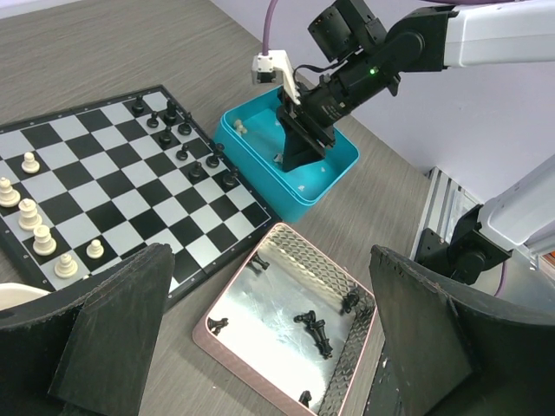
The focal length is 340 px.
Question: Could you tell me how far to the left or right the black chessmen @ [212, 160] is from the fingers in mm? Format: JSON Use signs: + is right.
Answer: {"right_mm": -85}

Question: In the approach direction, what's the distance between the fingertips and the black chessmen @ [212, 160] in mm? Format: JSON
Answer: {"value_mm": 275}

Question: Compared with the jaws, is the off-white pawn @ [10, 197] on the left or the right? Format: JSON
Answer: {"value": "left"}

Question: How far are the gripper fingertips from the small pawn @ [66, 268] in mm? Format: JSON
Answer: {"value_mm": 265}

